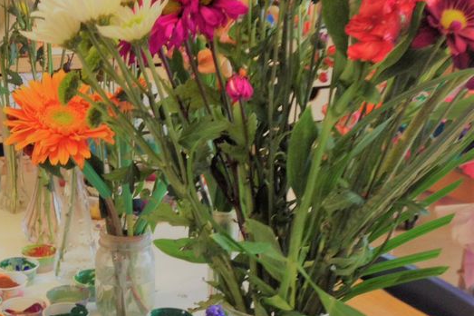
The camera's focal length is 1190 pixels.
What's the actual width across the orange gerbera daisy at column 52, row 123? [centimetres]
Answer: 10 centimetres.
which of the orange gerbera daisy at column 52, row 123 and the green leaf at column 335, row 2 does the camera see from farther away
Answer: The orange gerbera daisy.
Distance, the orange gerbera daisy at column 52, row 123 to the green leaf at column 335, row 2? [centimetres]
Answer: 49 centimetres.
